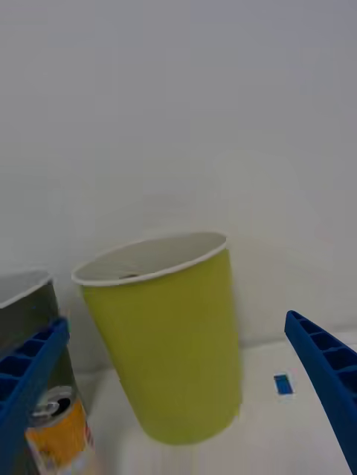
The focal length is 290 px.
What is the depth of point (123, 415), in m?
0.428
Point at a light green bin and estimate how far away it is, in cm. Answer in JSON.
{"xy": [171, 342], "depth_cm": 31.1}
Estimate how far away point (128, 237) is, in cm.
49.0
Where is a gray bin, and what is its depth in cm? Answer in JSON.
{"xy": [29, 312], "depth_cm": 32.8}
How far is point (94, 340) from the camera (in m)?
0.547
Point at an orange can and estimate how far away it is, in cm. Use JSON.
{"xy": [61, 433], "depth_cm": 26.1}
